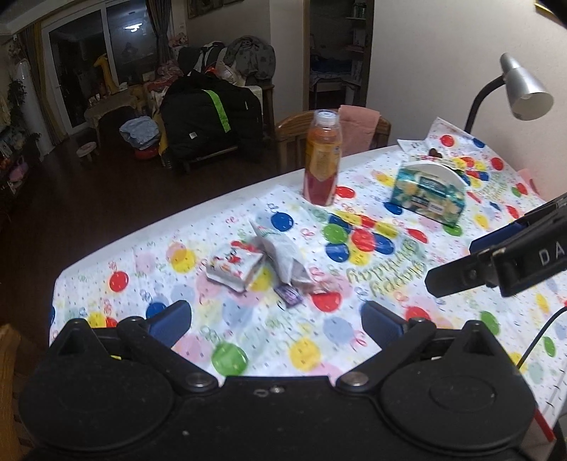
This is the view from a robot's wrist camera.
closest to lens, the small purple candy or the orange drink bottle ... The small purple candy.
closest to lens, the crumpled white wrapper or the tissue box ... The crumpled white wrapper.
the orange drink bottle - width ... 0.06 m.
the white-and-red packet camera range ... 0.39 m.
